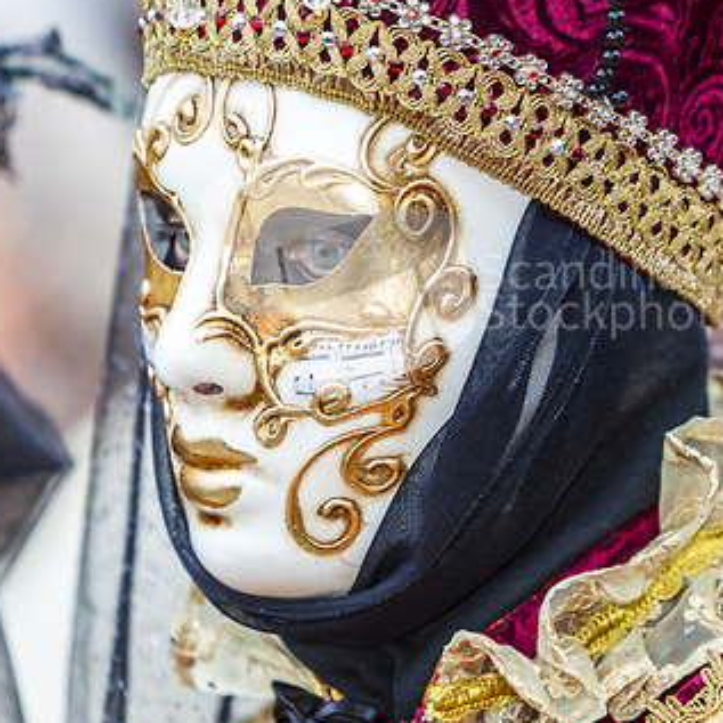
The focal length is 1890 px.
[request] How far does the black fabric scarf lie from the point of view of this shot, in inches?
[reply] About 27.6 in.
